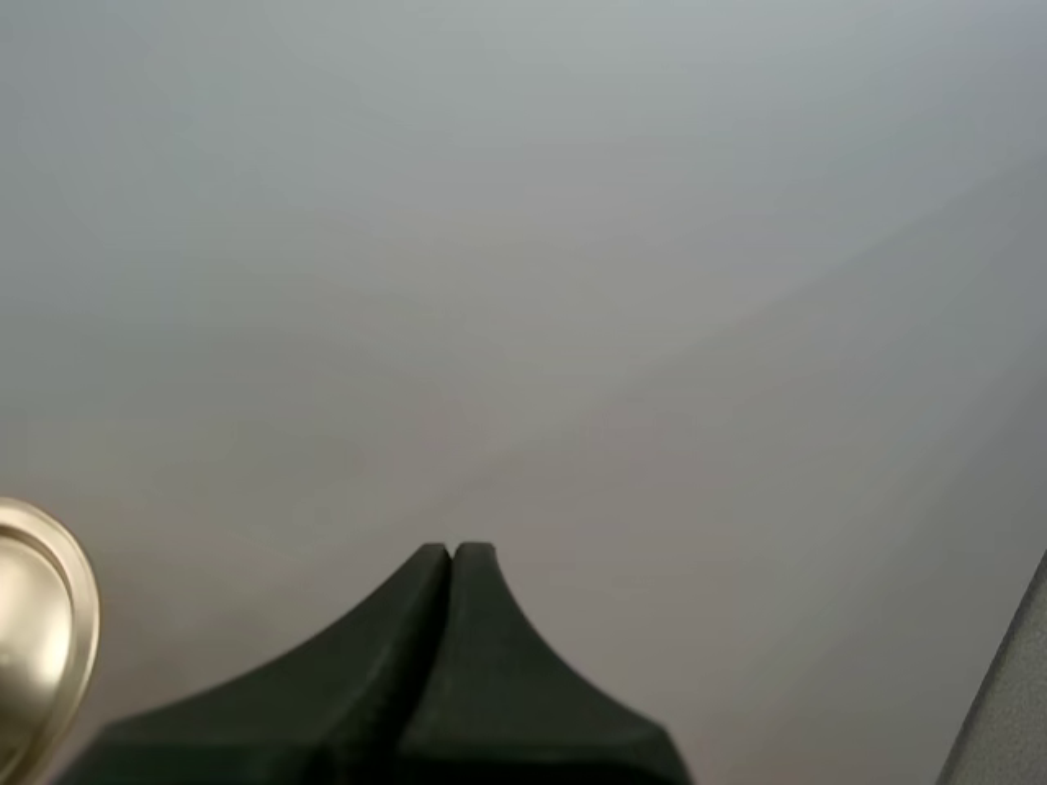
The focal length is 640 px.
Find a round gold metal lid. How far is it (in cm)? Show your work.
Pixel: (49, 592)
Opposite edges: (49, 517), (49, 754)
Apparent span = 754 - 517 = 237 px
Real span ≈ 11.1 cm
Distance = focal length · real span / apparent span = 640 · 11.1 / 237 = 30.0 cm
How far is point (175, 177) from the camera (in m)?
0.321
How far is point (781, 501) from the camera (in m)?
0.405
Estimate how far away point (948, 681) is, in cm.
47.1
